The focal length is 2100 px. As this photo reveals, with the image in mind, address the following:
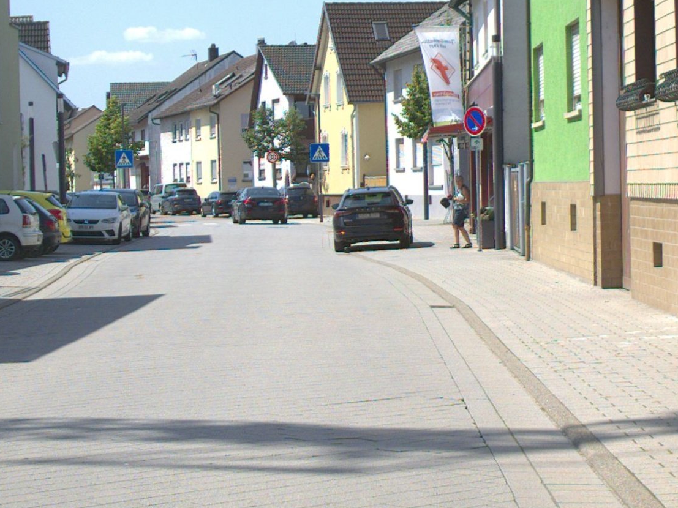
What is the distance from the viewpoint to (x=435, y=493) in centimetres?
1018

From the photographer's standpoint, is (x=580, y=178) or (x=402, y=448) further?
(x=580, y=178)

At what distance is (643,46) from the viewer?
27811 mm

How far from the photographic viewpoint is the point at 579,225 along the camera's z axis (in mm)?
32479

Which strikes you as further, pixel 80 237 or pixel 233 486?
pixel 80 237

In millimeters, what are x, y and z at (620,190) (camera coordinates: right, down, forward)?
(3749, -845, 28027)

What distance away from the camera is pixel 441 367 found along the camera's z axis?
1727 cm

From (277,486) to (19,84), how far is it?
54872 millimetres

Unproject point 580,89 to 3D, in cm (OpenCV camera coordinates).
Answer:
(373, -252, 3244)

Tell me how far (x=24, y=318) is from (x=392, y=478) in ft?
50.2

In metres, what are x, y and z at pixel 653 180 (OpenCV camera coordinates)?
(3.58, -0.83, 23.97)

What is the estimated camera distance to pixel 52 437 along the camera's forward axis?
12.3m

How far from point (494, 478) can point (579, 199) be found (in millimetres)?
22324

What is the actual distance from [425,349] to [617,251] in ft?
32.0

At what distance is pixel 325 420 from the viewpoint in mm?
13359

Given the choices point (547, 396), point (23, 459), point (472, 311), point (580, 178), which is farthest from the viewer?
point (580, 178)

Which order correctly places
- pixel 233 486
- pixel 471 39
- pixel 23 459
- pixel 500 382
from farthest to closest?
pixel 471 39 → pixel 500 382 → pixel 23 459 → pixel 233 486

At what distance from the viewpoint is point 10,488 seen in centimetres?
1026

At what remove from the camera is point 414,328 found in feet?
72.5

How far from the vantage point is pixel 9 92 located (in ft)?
204

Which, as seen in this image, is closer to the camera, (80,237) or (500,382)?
(500,382)

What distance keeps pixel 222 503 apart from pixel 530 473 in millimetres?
1830

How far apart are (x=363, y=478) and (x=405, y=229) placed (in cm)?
3779
